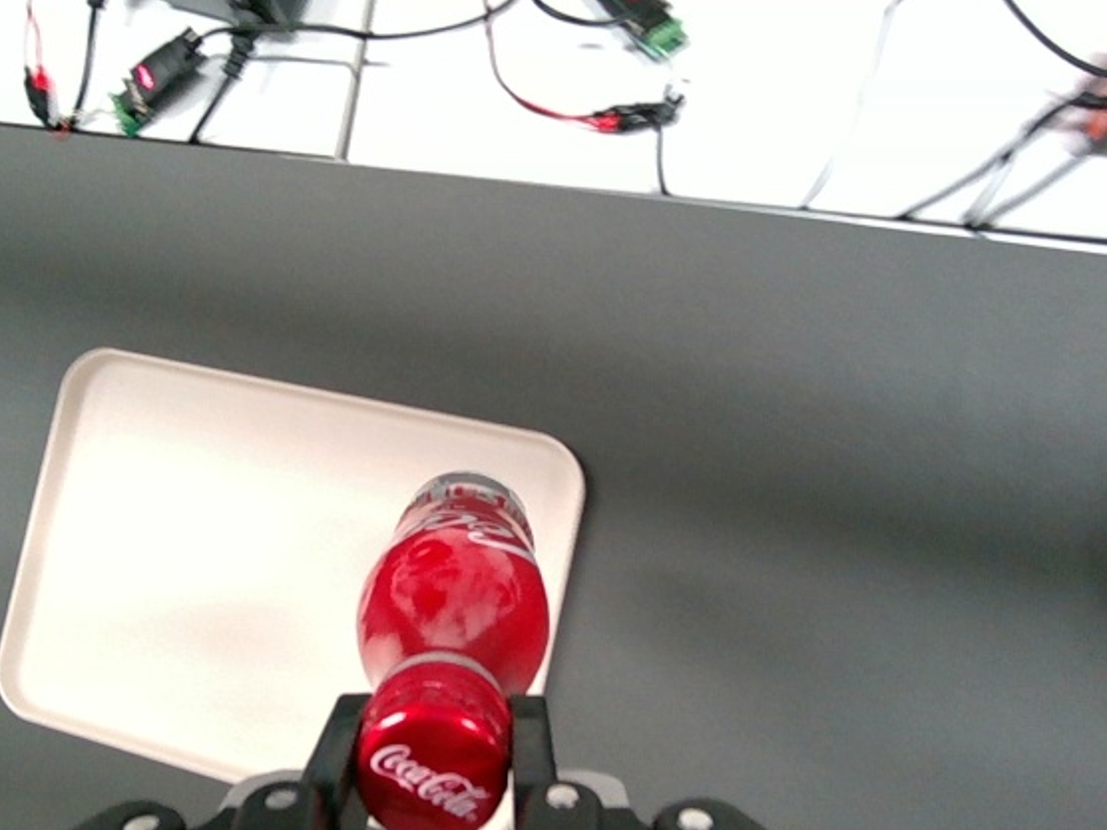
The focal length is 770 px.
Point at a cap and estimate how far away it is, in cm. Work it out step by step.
Location: (433, 751)
Opposite edges: (357, 748), (508, 748)
Size in the image = 508 - 357 = 151 px
Physical size ≈ 2.5 cm
Depth = focal length × physical size / size in the image = 770 × 2.5 / 151 = 12.7 cm
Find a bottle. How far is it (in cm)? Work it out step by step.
Location: (454, 612)
Opposite edges: (360, 656), (541, 659)
Size in the image = √((541 - 360)² + (659 - 656)²) = 181 px
Physical size ≈ 4.4 cm
Depth = focal length × physical size / size in the image = 770 × 4.4 / 181 = 18.7 cm
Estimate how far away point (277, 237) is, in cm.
54.4
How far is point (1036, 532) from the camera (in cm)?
45.4
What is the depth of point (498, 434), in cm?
50.7
